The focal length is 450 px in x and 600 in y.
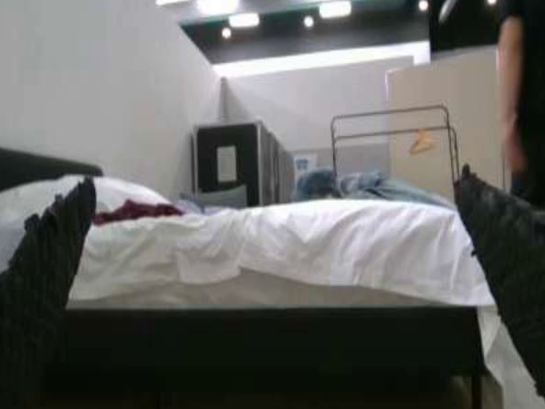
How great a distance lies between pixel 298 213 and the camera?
54.43 inches

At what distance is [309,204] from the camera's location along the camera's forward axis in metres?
1.43

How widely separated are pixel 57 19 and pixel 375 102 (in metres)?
4.05

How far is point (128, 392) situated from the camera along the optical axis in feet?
5.54

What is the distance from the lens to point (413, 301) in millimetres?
1275

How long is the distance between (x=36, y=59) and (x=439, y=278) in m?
2.19

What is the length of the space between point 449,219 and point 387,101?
4346 mm

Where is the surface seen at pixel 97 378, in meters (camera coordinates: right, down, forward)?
(-0.577, 0.431, 1.440)

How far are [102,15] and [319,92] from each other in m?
3.28

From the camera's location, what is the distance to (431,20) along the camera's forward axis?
759.5 cm

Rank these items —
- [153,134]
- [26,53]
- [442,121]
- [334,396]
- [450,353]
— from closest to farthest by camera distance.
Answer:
[450,353]
[334,396]
[26,53]
[153,134]
[442,121]

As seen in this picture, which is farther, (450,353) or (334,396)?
(334,396)

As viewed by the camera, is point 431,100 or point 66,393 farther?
point 431,100

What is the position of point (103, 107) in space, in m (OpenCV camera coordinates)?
(-1.190, -0.519, 3.072)

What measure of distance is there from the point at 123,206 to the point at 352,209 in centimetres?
98.8

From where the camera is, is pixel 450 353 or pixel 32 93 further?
pixel 32 93

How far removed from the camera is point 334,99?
5756 mm

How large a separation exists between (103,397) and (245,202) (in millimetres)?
2847

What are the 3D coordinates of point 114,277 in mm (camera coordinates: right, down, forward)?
(-502, 176, 1396)

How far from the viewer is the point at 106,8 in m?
3.14

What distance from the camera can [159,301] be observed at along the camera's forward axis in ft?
4.53

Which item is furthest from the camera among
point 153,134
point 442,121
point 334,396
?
point 442,121

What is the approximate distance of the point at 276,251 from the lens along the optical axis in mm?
1329
